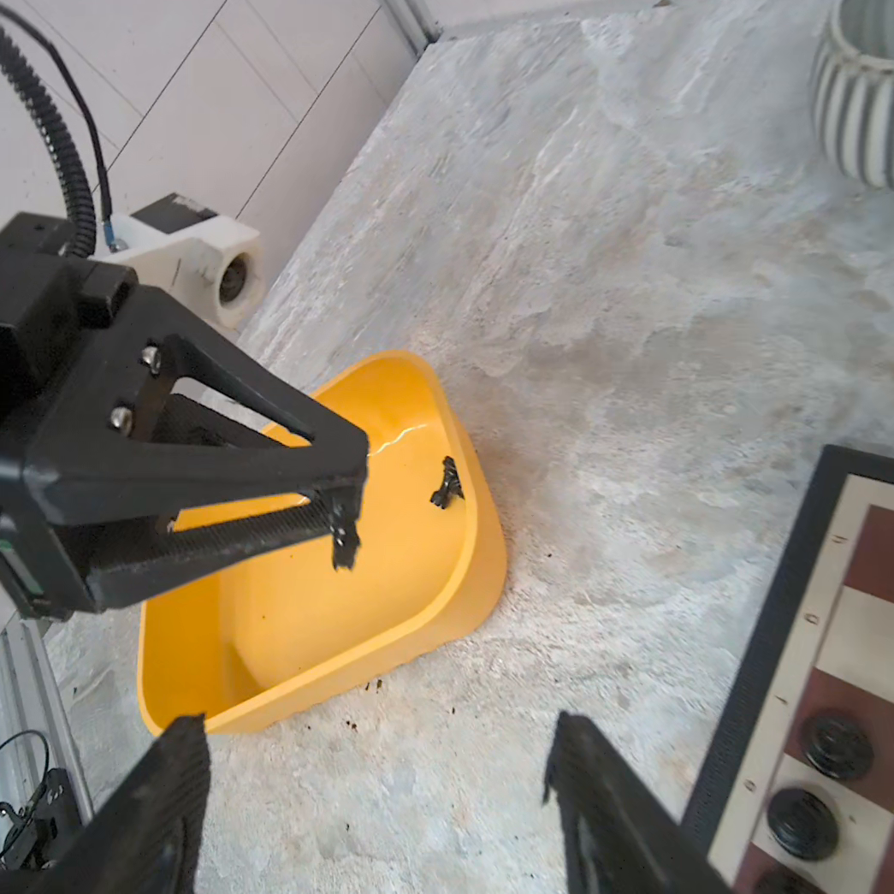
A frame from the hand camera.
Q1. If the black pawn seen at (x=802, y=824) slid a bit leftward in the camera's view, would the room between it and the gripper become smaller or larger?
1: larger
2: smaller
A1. 2

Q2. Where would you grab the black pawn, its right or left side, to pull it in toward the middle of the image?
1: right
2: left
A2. 2

